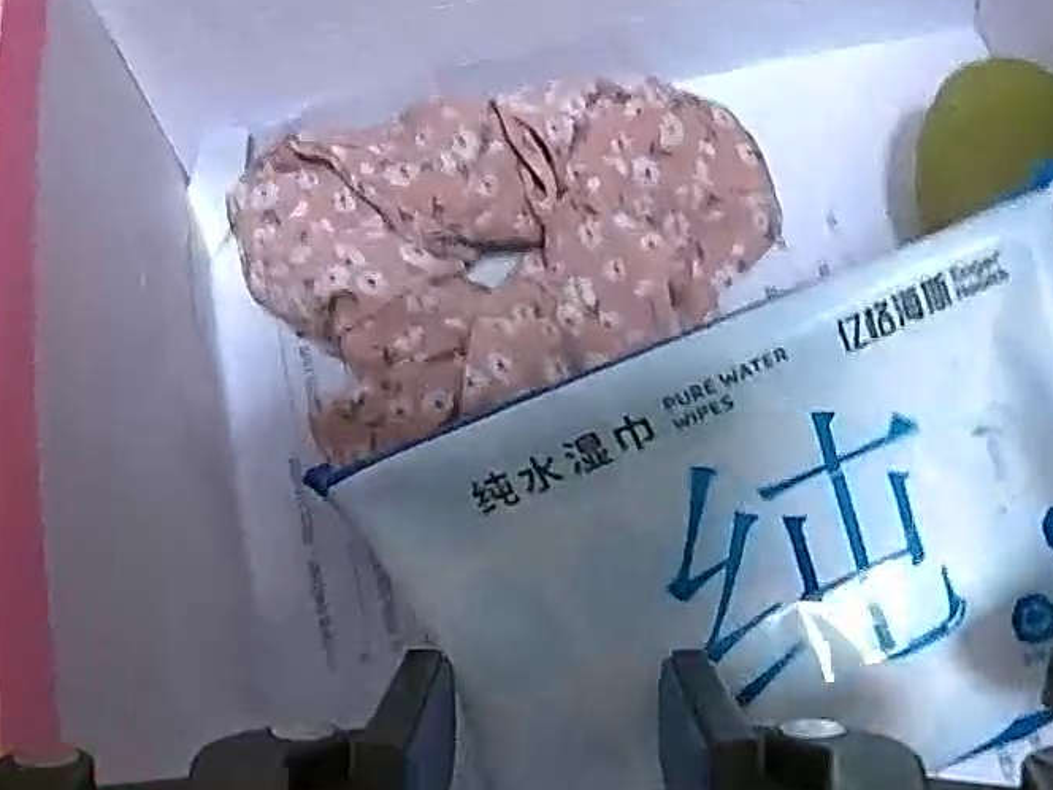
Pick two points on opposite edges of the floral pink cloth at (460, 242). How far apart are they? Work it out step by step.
Actual size ≈ 10.7 cm
Edges: (278, 317), (742, 128)
Size in the image = sqrt((742 - 278)^2 + (317 - 128)^2) = 501 px
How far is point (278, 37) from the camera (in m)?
0.23
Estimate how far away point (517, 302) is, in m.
0.22
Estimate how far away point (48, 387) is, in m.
0.16
